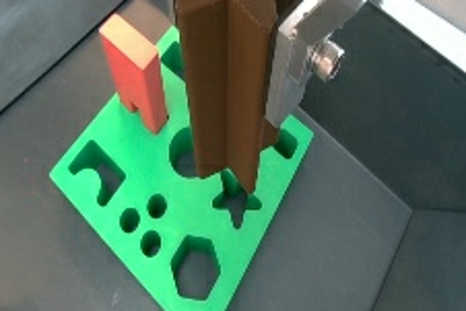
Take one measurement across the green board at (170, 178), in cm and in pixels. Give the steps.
True size ≈ 22.9 cm
Edges: (93, 121), (259, 243)
Size in the image = √((259 - 93)² + (243 - 121)²) = 206 px
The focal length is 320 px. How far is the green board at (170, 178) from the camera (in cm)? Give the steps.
Distance = focal length · true size / size in the image = 320 · 22.9 / 206 = 35.6 cm
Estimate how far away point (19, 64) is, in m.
0.462
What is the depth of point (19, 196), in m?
0.411
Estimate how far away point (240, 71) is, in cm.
13.0
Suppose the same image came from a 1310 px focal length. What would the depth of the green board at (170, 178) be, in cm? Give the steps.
Distance = focal length · true size / size in the image = 1310 · 22.9 / 206 = 145.6 cm
